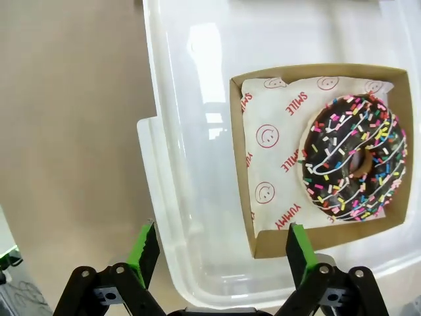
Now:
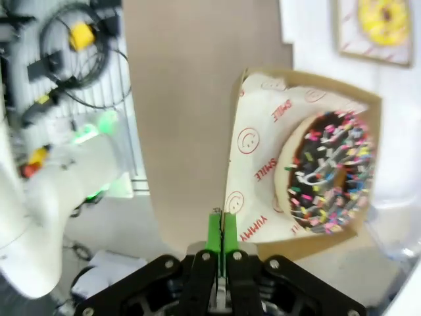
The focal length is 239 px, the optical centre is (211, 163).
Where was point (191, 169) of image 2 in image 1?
[51, 233]
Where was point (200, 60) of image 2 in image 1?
[33, 69]
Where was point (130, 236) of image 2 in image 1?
hidden
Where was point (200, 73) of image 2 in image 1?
[34, 87]
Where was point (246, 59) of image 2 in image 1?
[85, 48]
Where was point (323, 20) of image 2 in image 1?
out of view
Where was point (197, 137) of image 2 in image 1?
[44, 185]
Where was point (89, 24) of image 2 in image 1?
out of view
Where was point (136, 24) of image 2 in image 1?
out of view
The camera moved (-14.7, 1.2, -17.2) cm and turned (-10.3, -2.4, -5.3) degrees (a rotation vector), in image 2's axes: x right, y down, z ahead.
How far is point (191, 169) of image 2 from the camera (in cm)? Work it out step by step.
Same point in image 1: (51, 233)
Lens distortion: too large to triangulate
Depth by eye ~ 41.6 cm
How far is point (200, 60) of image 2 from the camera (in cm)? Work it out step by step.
Same point in image 1: (33, 69)
Lens distortion: too large to triangulate
Depth by eye ~ 34.1 cm
